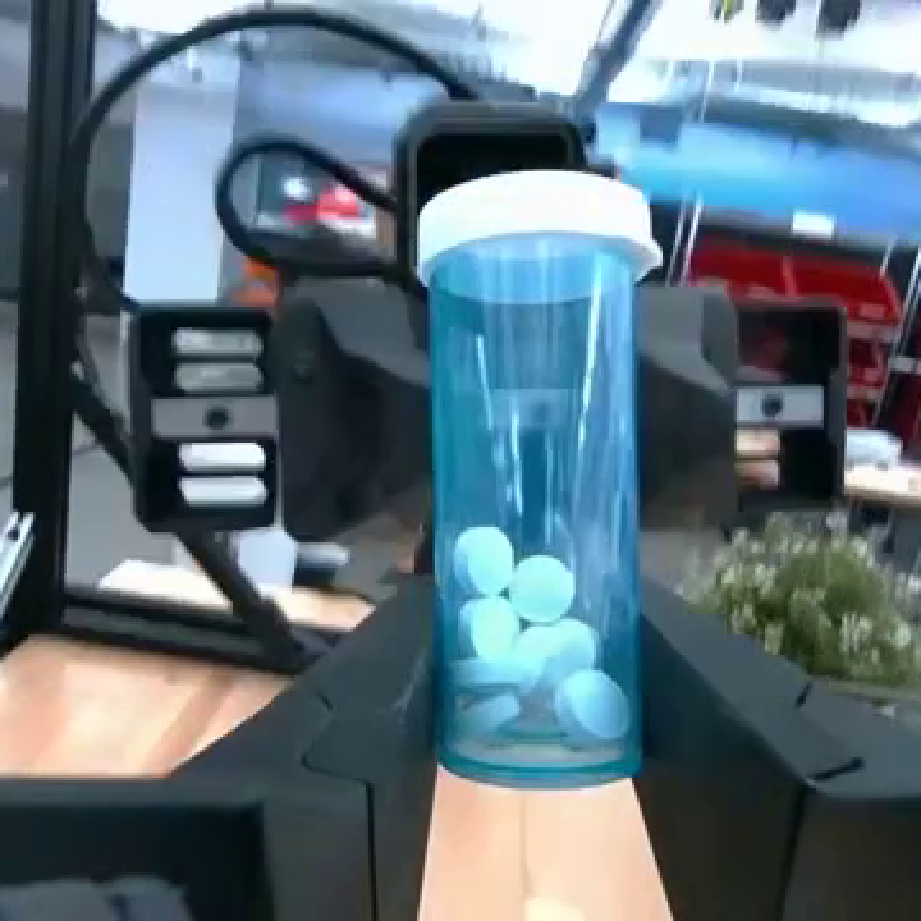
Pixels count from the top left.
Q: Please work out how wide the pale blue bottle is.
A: 21 mm
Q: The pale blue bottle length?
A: 62 mm
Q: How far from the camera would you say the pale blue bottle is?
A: 81 mm
